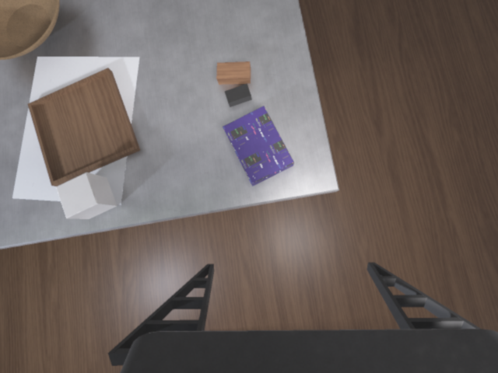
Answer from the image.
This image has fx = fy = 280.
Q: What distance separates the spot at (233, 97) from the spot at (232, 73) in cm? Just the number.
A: 4.1
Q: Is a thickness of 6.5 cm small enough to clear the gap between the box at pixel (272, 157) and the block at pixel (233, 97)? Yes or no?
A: no
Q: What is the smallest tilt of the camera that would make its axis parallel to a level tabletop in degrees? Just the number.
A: 80
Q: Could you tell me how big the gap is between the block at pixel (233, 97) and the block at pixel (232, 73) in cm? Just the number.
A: 0.8
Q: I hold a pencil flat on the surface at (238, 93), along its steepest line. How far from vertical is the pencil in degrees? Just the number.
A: 90
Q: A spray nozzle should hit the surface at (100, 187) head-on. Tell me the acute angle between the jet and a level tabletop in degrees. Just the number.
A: 0
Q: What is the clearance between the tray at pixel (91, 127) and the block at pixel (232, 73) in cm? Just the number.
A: 17.1
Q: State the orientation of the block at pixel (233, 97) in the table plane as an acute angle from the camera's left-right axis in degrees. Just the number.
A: 18
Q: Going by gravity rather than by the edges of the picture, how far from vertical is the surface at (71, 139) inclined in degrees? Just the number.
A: 90
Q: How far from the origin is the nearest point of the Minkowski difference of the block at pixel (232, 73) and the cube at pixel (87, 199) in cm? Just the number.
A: 25.4
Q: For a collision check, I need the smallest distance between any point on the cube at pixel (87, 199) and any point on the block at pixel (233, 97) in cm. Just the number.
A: 24.6
